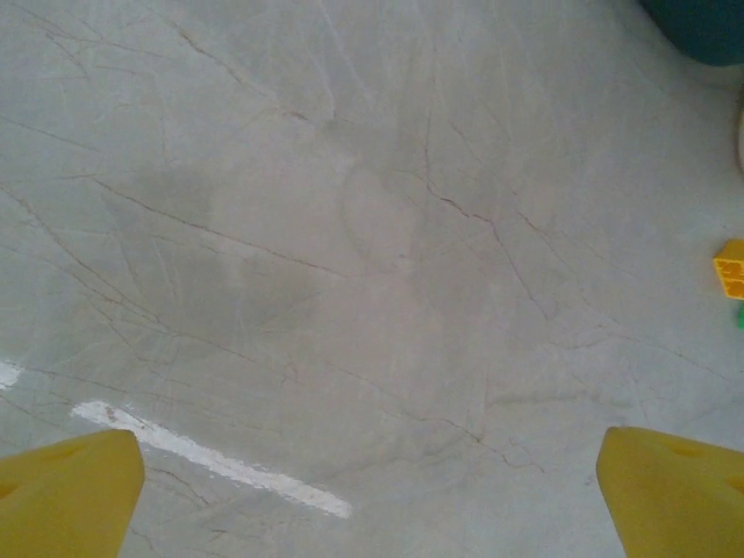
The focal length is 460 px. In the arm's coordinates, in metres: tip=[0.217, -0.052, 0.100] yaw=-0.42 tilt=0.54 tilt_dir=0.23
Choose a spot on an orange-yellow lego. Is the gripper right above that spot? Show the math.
Orange-yellow lego: at (729, 267)
Where the gripper would land: (268, 348)
Gap right in the picture ≈ 0.270 m
Gap up in the picture ≈ 0.016 m
Picture right, in the arm's axes = (cos(yaw), sin(yaw)) = (cos(-0.42), sin(-0.42)) = (0.913, -0.408)
Picture up, in the arm's axes = (-sin(yaw), cos(yaw)) = (0.408, 0.913)
Move = gap right × picture right + gap up × picture up = 0.270 × (0.913, -0.408) + 0.016 × (0.408, 0.913) = (0.253, -0.096) m
Goal = tip + move = (0.217, -0.052) + (0.253, -0.096) = (0.470, -0.148) m
Length of the move = √(0.253² + (-0.096)²) = 0.271 m
Lined up (within 0.02 m)? 0.271 ≥ 0.02, so no
